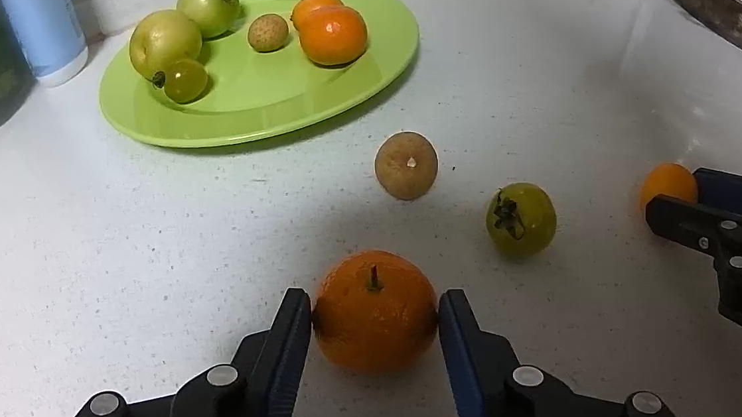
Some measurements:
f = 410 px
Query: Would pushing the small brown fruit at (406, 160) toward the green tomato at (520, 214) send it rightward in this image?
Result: Yes.
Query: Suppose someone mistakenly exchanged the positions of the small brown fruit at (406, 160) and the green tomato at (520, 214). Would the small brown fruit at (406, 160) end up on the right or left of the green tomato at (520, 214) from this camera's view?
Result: Right.
